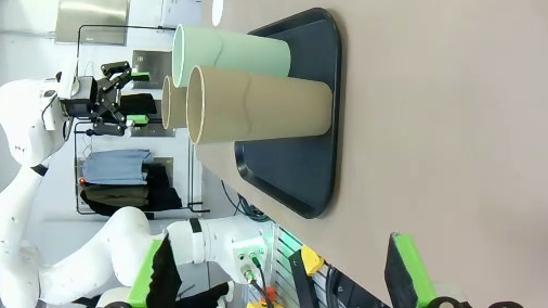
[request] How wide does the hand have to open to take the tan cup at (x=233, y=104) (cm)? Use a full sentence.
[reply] The tan cup at (x=233, y=104) is roughly 7.0 cm across.
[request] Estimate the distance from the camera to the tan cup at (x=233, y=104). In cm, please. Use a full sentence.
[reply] Measured from the camera, the tan cup at (x=233, y=104) is 39.1 cm away.
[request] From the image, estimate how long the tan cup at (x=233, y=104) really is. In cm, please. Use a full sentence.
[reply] From one end to the other, the tan cup at (x=233, y=104) is roughly 16.9 cm.
